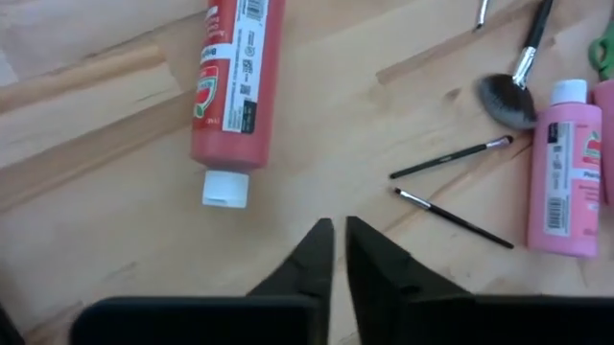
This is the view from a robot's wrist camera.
**Pulling the pink paint bottle at (563, 214) to centre it in the picture: is the trailing edge its right or left side?**
right

**If you swept your gaze across the photo from one side edge to the other, which edge, right or left, should you start from to reach the pink paint bottle at (563, 214) as late as possible?**
left

